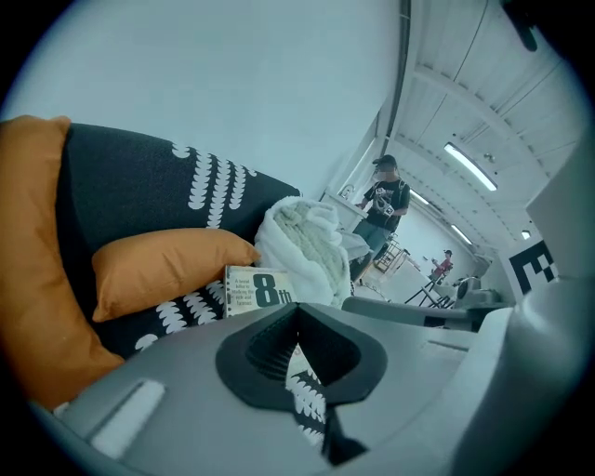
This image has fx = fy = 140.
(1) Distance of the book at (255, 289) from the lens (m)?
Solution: Close to 0.299 meters.
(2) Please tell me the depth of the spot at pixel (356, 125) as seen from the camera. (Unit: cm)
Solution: Around 103.1 centimeters.
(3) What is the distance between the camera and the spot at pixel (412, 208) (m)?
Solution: I'd say 4.061 meters.
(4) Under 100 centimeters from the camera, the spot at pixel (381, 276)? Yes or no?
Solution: No
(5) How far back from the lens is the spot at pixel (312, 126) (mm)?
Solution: Its depth is about 633 millimeters.
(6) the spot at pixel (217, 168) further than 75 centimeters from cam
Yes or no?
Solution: No
